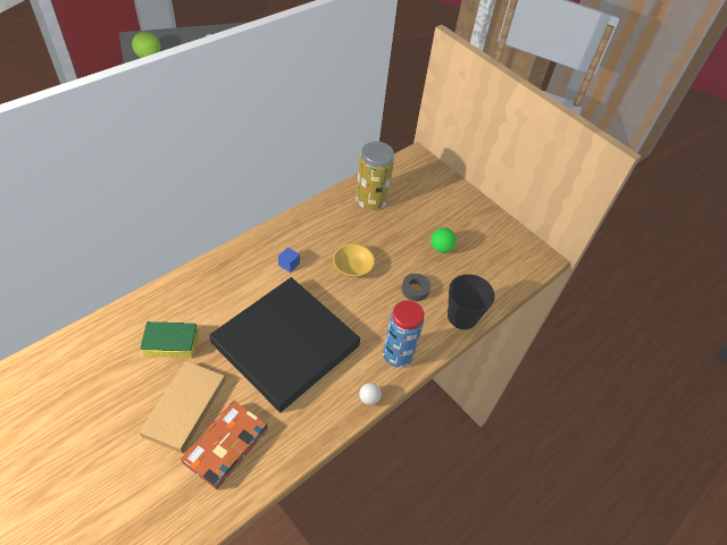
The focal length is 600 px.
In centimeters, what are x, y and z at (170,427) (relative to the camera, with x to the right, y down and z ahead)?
(-32.4, 26.2, 101.9)

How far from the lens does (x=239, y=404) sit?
1.05 metres

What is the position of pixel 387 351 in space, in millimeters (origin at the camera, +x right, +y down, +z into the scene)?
(46, 148, 1120)

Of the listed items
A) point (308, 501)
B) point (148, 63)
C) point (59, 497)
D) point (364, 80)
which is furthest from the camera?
point (308, 501)

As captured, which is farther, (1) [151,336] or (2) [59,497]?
(1) [151,336]

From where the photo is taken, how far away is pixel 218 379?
1080 mm

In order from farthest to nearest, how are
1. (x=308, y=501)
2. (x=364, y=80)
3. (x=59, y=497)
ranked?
(x=308, y=501) → (x=364, y=80) → (x=59, y=497)

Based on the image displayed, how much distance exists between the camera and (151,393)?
1077mm

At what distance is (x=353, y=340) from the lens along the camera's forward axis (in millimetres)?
1140

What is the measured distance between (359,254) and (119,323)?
0.50 meters

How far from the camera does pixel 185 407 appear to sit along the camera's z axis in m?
1.04

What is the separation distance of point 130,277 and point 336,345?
575mm

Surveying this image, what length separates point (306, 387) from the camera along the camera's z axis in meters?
1.09

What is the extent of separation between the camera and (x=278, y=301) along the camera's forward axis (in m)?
1.18

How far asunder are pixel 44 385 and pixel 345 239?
646 mm

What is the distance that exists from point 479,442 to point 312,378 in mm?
1128

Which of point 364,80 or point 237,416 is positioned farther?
point 364,80

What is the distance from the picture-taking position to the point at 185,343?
1.11m

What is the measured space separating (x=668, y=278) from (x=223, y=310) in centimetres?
210.3

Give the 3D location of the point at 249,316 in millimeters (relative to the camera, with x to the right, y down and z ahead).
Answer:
(-219, 84, 1154)

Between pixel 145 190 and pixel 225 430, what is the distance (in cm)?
54.9

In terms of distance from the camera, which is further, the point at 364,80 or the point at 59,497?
the point at 364,80

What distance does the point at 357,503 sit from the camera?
1.87 m
